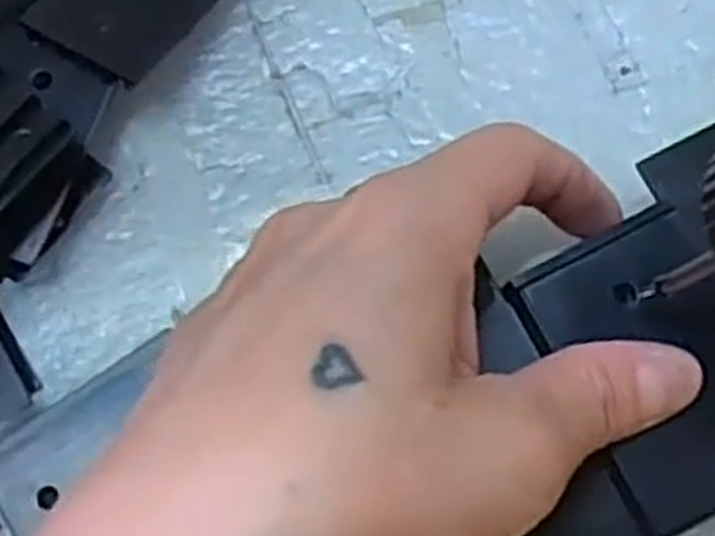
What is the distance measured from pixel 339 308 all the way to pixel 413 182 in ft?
0.101

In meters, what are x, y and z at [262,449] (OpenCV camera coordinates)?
(-0.014, 0.027, 0.158)

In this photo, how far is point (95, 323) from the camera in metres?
0.257

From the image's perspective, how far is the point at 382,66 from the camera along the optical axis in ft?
0.892

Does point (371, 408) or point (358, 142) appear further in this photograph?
point (358, 142)

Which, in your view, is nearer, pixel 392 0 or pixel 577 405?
pixel 577 405

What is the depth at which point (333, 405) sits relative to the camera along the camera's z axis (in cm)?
16.2

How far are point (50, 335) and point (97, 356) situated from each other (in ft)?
0.044

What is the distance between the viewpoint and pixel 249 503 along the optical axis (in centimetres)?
15.2

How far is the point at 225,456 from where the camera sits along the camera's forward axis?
15.9 cm

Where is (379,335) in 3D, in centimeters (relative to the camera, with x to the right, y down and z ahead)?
(0.4, 1.1, 17.1)

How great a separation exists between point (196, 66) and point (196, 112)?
0.040 ft

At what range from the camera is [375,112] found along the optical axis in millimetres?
269

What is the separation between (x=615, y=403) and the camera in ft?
0.666

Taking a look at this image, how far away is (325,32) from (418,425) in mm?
140

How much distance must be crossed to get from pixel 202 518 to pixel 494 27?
165 mm

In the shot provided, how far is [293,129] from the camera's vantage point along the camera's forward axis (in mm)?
269

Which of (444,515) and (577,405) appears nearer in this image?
(444,515)

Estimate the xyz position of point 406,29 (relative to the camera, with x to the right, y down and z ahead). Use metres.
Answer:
(0.013, -0.062, 0.274)

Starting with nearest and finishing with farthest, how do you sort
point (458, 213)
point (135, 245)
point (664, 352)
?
1. point (458, 213)
2. point (664, 352)
3. point (135, 245)

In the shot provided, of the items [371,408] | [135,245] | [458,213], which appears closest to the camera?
[371,408]

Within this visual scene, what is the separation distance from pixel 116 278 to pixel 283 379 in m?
0.108

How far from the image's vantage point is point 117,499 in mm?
160
